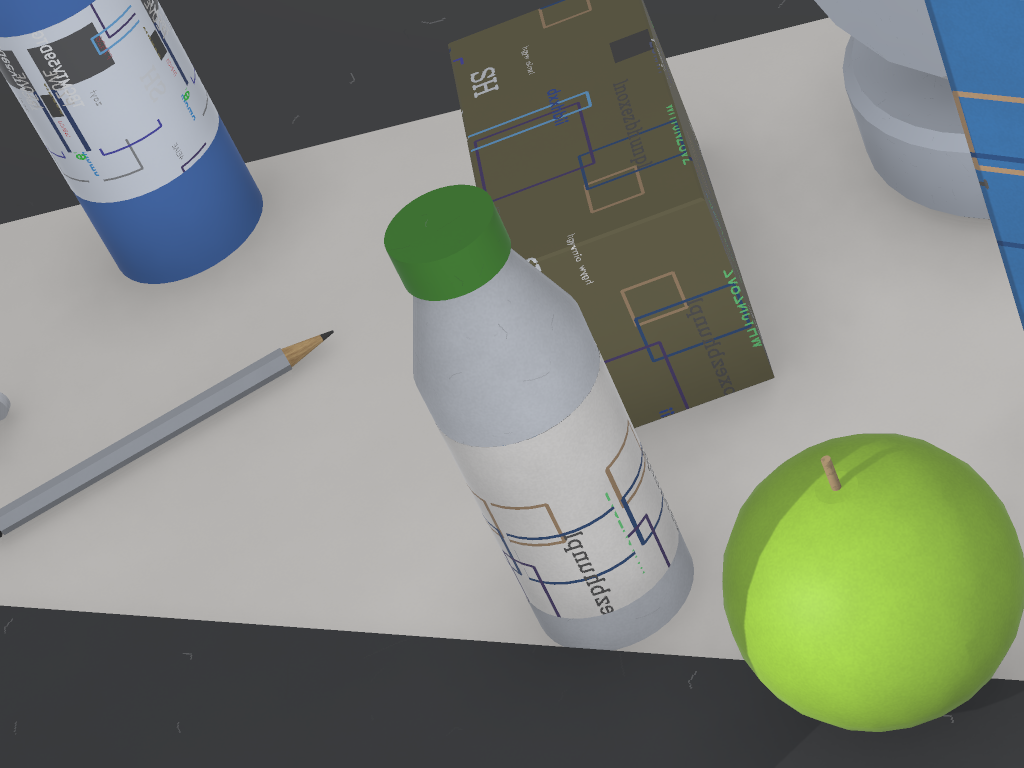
Between point (333, 258) and the box @ (611, 197), the one closer to the camera is the box @ (611, 197).
The real-world distance between point (379, 719) and the bottle @ (536, 427) is approximately 115 millimeters.
Along the optical axis, point (985, 230) lies beyond the bottle @ (536, 427) by 129 millimeters.
The range from the camera to point (379, 719) is 728 millimeters.
Relative to the camera, point (987, 494) sits at a depth of 636 millimeters.
The depth at point (834, 633) is 617 millimeters.
